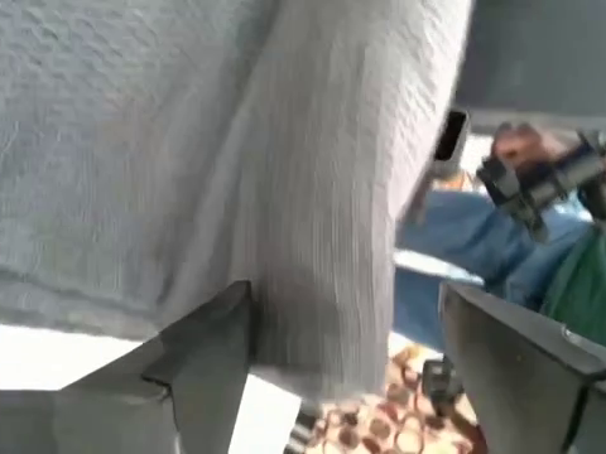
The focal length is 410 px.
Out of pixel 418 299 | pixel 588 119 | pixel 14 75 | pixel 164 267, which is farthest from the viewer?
pixel 588 119

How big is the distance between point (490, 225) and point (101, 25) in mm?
741

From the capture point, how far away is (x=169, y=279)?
136mm

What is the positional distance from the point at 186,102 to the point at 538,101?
150.0cm

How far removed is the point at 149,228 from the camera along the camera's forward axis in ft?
0.429

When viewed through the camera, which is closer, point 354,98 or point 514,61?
point 354,98

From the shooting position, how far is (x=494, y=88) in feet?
4.488

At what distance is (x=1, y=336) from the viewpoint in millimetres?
108

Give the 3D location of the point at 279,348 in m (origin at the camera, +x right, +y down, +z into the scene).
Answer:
(-0.006, 0.032, 0.106)

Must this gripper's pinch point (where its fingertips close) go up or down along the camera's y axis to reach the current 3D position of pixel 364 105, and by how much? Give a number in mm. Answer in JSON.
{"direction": "up", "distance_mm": 54}

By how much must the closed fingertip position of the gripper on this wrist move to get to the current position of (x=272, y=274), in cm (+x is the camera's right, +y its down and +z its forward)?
(-2.0, -0.7, 0.2)

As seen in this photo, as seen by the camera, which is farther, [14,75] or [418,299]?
[418,299]

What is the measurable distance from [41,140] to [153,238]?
43 mm

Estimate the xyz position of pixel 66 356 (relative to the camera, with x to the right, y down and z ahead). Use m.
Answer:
(-0.073, 0.040, 0.126)

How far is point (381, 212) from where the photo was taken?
109mm

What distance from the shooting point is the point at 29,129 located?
9.9 cm

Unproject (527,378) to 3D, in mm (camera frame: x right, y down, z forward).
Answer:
(39, 26, 69)

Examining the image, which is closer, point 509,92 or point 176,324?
point 176,324

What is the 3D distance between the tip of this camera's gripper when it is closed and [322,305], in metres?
0.008

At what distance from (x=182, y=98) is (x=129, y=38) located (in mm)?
22

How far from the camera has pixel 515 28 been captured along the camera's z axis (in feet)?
4.211

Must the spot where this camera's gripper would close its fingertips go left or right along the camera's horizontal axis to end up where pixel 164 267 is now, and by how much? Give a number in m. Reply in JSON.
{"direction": "left", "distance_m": 0.057}

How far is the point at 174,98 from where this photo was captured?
128 mm

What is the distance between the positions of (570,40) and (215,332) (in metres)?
1.538

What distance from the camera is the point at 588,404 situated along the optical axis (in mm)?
56

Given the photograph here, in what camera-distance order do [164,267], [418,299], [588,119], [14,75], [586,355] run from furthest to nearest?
[588,119]
[418,299]
[164,267]
[14,75]
[586,355]

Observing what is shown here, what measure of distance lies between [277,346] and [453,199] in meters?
0.728
